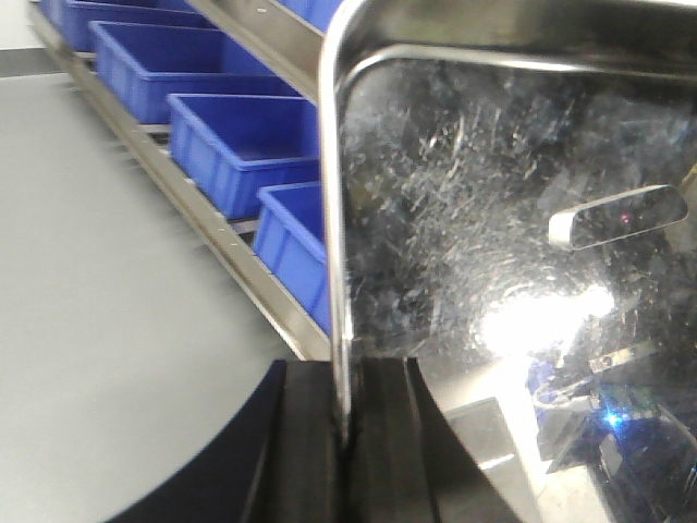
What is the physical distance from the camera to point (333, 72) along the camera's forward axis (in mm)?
152

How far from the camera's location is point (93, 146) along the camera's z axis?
1.928 meters

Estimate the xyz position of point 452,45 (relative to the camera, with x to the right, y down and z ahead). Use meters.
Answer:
(0.038, -0.063, 0.177)

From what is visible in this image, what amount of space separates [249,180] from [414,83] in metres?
1.278

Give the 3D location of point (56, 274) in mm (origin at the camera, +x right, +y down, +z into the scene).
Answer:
(-744, 97, 1440)

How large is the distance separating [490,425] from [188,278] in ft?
4.860

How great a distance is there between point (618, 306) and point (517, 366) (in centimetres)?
4.4

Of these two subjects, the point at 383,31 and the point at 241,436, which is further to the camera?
the point at 383,31

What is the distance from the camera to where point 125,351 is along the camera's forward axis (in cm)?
131.4

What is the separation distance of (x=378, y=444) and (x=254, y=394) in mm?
27

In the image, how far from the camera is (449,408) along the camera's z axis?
172 millimetres

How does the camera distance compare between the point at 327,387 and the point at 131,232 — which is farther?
the point at 131,232

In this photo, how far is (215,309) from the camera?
1.513 m

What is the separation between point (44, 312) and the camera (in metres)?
1.375

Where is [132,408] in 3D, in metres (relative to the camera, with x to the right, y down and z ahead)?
(-0.461, 0.386, 1.224)

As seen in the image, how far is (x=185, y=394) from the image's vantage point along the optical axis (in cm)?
128.6

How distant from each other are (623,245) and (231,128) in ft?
5.406

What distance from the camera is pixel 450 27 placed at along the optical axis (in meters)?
0.172

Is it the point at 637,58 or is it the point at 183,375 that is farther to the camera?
the point at 183,375

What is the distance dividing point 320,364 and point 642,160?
0.145 m

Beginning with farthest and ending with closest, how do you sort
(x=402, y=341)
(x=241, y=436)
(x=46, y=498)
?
1. (x=46, y=498)
2. (x=402, y=341)
3. (x=241, y=436)

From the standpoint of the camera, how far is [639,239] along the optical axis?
0.186m

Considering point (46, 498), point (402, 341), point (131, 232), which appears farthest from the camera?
point (131, 232)
